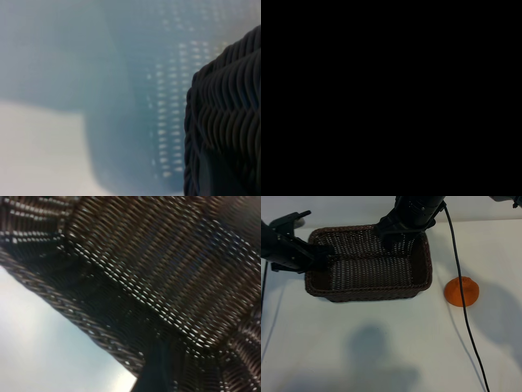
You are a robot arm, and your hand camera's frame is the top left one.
(1) Would point 98,11 be more than 33 cm from the camera in this shot?
Solution: no
(2) Guess how far point 128,12 is from the lens.
Solution: 20.9 cm
(3) Are the camera and point 161,136 separated by more than 9 cm?
Solution: yes
